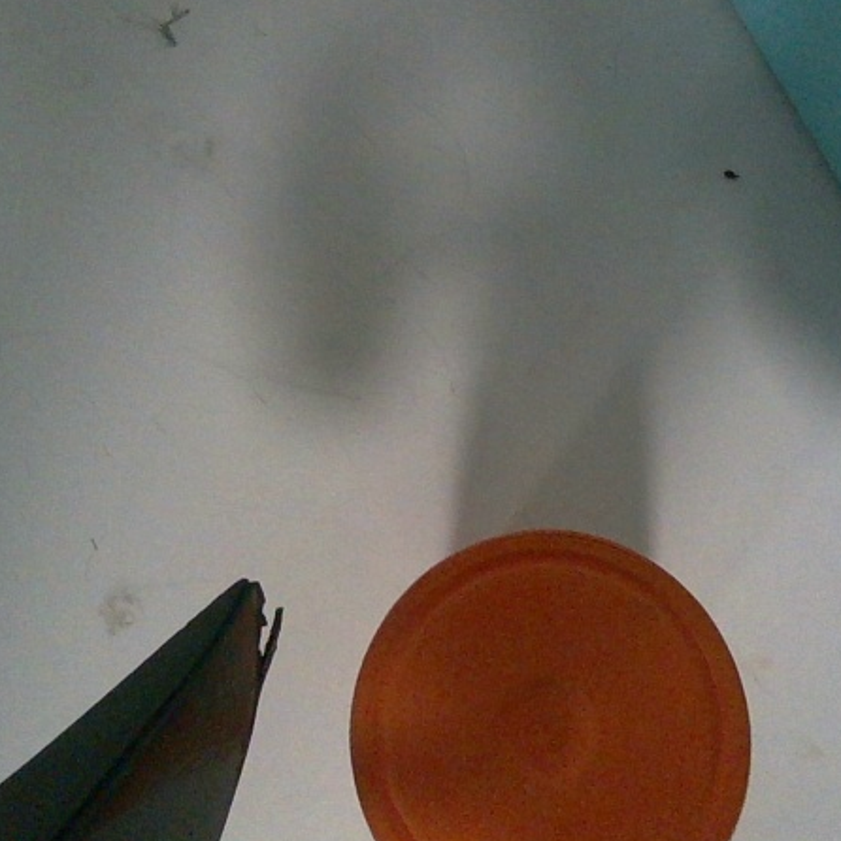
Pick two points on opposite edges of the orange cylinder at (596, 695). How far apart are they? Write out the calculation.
True span ≈ 4.4 cm
Edge pixels: (355, 695), (745, 695)
Apparent span = 745 - 355 = 390 px
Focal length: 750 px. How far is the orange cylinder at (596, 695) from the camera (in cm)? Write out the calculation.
Distance = focal length · true span / apparent span = 750 · 4.4 / 390 = 8.5 cm
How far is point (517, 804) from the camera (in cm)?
8.2
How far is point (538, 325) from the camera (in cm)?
17.5
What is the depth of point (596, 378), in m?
0.172
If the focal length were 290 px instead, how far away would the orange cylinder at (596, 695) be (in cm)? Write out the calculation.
Distance = focal length · true span / apparent span = 290 · 4.4 / 390 = 3.3 cm
